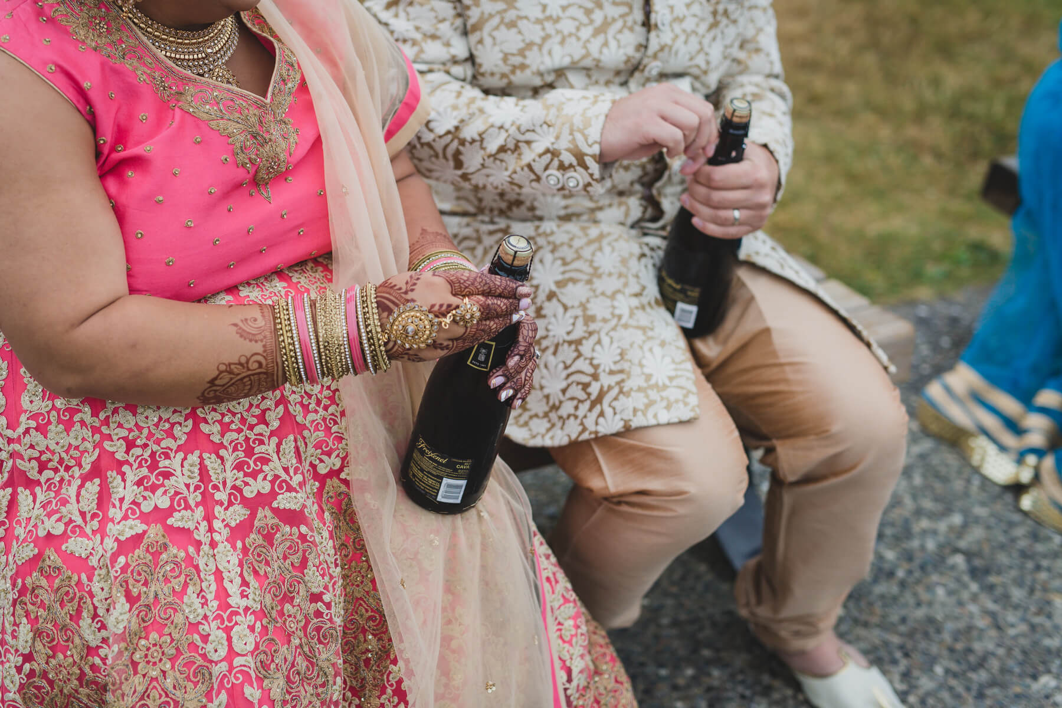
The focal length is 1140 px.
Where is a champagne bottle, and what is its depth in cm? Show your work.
Position in the image: (463, 412)
Endpoints: (431, 510), (520, 236)
Size in pixels = √((520 − 431)² + (510 − 236)²) = 288 px
Physical size ≈ 26.6 cm
Distance = focal length × physical size / size in pixels = 1140 × 26.6 / 288 = 105.3 cm
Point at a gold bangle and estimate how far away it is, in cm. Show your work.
Position in the image: (375, 329)
Endpoints: (366, 282), (382, 371)
Size in pixels = √((382 − 366)² + (371 − 282)²) = 90 px
Physical size ≈ 7.5 cm
Distance = focal length × physical size / size in pixels = 1140 × 7.5 / 90 = 95.0 cm
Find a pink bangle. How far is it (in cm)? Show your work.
Position in the image: (306, 338)
Endpoints: (300, 297), (312, 382)
Size in pixels = √((312 − 300)² + (382 − 297)²) = 86 px
Physical size ≈ 7.1 cm
Distance = focal length × physical size / size in pixels = 1140 × 7.1 / 86 = 94.1 cm
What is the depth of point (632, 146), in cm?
120.2
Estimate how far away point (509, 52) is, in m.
1.293
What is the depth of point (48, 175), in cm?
87.3
